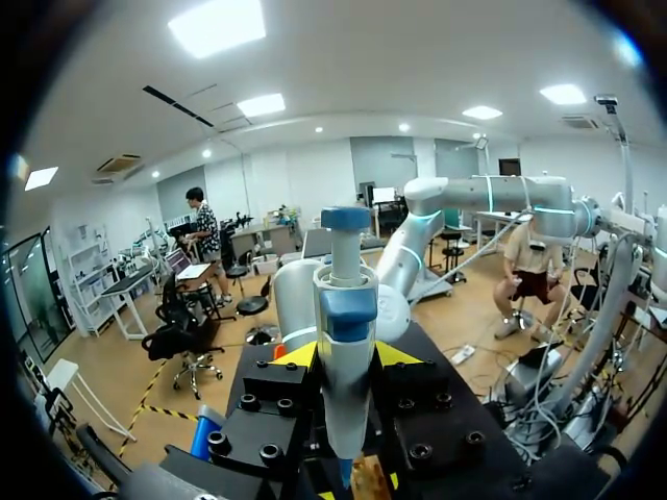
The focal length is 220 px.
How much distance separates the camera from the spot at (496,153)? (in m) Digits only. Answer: 5.05
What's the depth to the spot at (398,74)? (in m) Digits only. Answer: 1.89
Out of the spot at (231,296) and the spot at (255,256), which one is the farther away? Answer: spot at (255,256)
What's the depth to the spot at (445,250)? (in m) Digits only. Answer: 2.70
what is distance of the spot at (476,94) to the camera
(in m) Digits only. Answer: 2.12
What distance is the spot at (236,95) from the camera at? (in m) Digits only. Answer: 1.83
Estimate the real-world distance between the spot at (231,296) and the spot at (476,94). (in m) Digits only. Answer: 4.72
